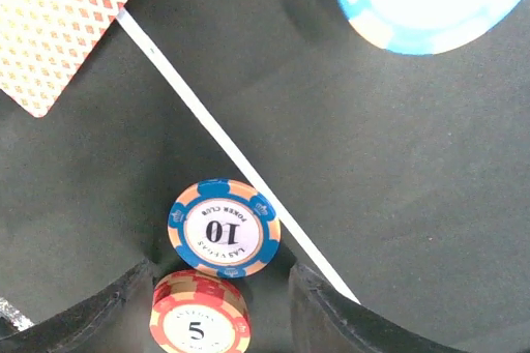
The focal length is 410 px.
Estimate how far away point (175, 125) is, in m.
0.128
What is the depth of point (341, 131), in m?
0.121
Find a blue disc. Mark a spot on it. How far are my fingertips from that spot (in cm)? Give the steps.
Where the fingertips would meet: pixel (219, 272), depth ≈ 14.9 cm
Blue disc: pixel (410, 9), depth ≈ 8.2 cm
Ahead = object depth - fingertip depth = 8.2 - 14.9 = -6.7 cm
Right of the fingertips ≈ 4.0 cm
Down from the fingertips ≈ -6.3 cm
Total distance = sqrt(ahead^2 + right^2 + down^2) = sqrt((-6.7)^2 + 4.0^2 + (-6.3)^2) = 10.0 cm
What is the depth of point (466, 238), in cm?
13.3
